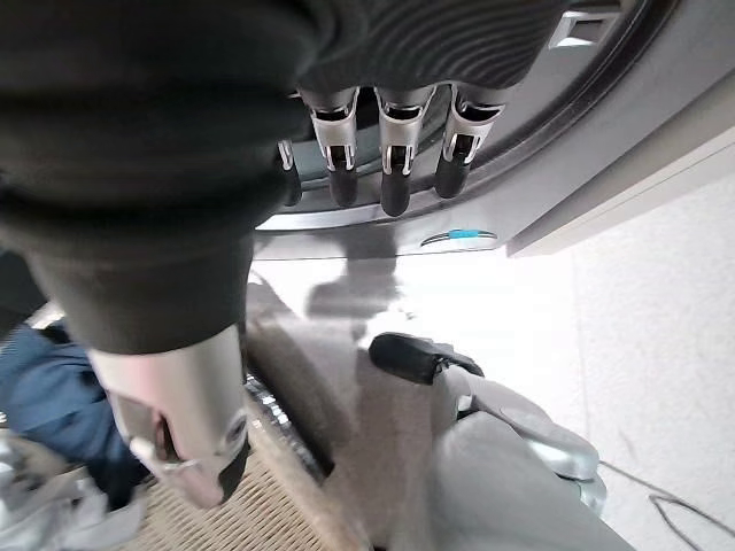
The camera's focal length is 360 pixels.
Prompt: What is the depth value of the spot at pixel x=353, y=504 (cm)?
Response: 56.9 cm.

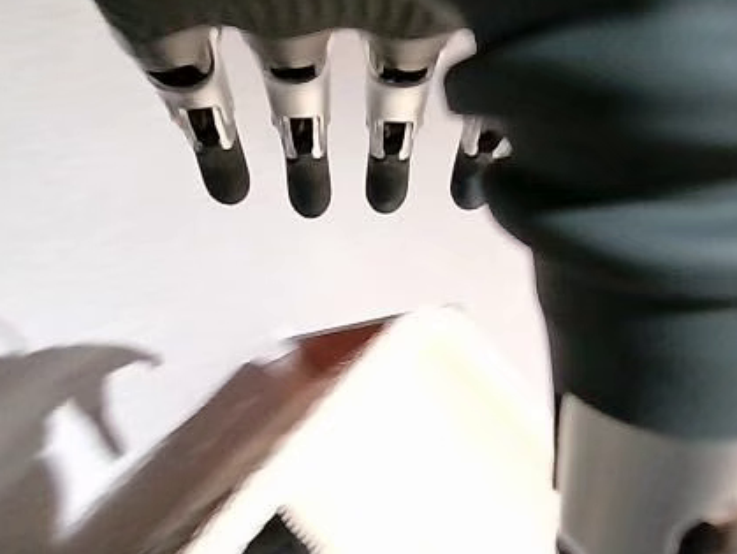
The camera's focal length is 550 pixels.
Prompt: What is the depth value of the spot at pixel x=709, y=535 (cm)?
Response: 7.5 cm.

